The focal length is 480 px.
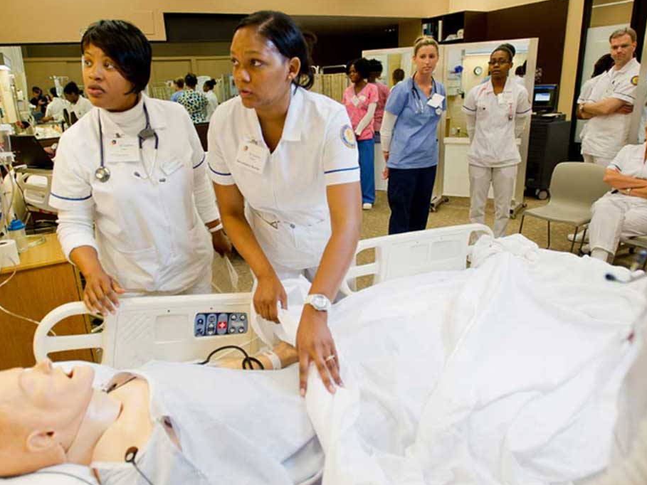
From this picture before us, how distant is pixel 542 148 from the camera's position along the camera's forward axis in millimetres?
5522

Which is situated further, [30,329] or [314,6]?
[314,6]

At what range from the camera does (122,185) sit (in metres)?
1.45

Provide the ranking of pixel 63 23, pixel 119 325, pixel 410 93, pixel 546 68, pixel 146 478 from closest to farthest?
1. pixel 146 478
2. pixel 119 325
3. pixel 410 93
4. pixel 63 23
5. pixel 546 68

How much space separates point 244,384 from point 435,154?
287 cm

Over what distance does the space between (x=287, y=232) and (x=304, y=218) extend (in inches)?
3.1

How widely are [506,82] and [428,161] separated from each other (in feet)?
3.16

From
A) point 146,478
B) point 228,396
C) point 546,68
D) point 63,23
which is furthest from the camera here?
point 546,68

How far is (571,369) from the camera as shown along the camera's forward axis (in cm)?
132

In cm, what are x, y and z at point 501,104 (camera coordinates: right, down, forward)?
(139, -109, 390)

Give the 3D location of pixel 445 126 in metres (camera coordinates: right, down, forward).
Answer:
(1.35, -1.30, 5.49)

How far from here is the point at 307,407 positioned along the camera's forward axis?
3.93 feet

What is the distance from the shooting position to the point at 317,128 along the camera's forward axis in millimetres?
1414

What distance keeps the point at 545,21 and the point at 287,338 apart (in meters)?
6.08

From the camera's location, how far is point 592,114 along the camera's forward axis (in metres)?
4.20

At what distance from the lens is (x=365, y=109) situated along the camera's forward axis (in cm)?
526

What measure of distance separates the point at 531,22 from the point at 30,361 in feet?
21.3

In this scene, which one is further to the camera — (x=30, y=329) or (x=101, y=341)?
(x=30, y=329)

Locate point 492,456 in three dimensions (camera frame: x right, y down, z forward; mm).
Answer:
(381, 490, 1136)

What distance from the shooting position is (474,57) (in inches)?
203

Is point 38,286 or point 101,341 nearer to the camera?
point 101,341

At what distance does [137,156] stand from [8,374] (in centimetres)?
77

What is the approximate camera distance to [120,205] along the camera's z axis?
4.81 ft
